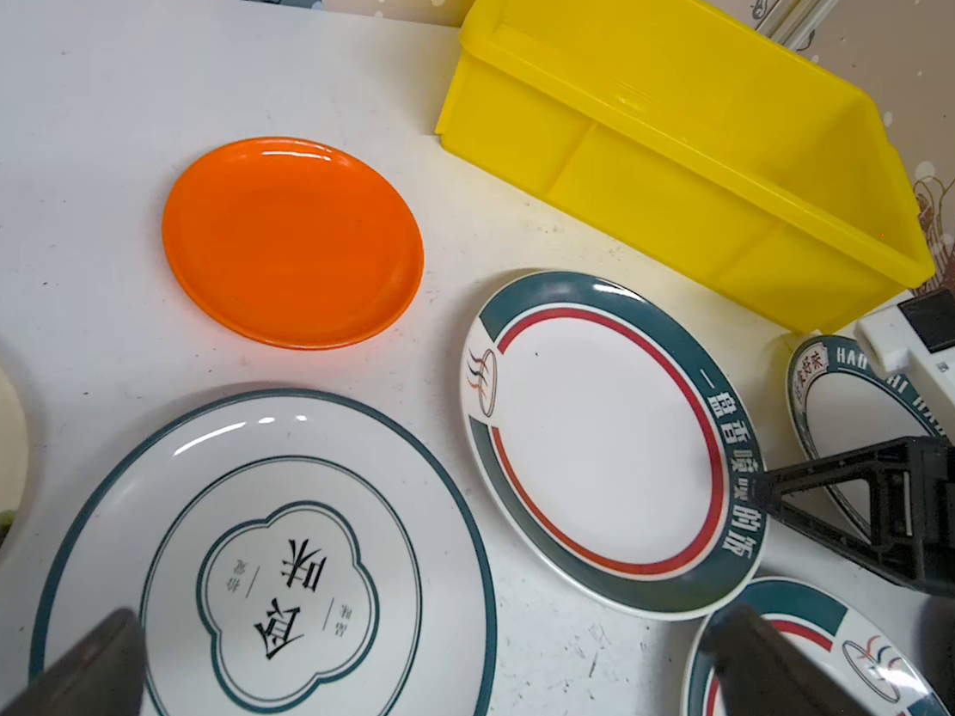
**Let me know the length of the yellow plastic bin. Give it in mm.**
364 millimeters.

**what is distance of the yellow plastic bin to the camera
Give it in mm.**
396 millimeters.

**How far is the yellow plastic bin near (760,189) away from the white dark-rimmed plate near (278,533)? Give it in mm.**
366 millimeters.

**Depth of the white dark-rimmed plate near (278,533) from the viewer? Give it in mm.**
265 millimeters.

